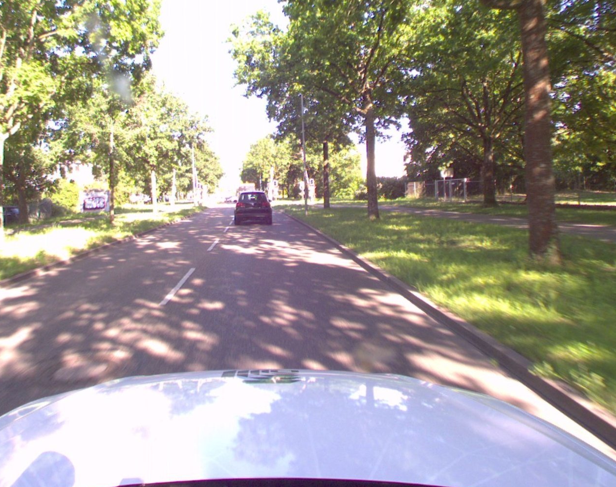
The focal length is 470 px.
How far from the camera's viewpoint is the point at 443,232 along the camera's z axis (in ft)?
47.7

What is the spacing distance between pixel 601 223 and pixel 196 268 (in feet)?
40.2

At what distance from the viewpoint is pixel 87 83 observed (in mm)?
14675

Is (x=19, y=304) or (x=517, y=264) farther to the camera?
(x=517, y=264)

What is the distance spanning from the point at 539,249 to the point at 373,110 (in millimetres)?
12736

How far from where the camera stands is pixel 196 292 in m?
7.18

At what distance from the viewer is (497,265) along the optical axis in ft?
27.6

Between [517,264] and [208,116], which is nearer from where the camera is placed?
[517,264]

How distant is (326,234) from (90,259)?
7.57 metres

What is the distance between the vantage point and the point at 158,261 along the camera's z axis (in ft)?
36.5

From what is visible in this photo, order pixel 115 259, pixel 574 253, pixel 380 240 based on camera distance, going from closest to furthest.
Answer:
pixel 574 253
pixel 115 259
pixel 380 240

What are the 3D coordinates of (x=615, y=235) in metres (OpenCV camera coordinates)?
(7.32, -0.28, 12.44)

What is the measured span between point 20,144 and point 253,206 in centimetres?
999

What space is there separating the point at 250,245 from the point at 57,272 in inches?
210

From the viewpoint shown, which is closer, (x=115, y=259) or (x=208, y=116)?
(x=115, y=259)

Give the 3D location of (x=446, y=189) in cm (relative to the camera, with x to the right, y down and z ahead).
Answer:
(1249, -512, 4529)

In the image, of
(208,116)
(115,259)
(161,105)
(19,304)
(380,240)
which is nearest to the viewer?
(19,304)

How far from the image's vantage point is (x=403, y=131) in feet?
103

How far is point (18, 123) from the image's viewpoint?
42.1 feet

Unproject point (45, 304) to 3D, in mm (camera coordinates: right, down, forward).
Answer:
(-3947, 896, 6828)

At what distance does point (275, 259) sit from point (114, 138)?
17676mm

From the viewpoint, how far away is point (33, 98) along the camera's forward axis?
11.5 m

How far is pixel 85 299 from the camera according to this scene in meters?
7.00
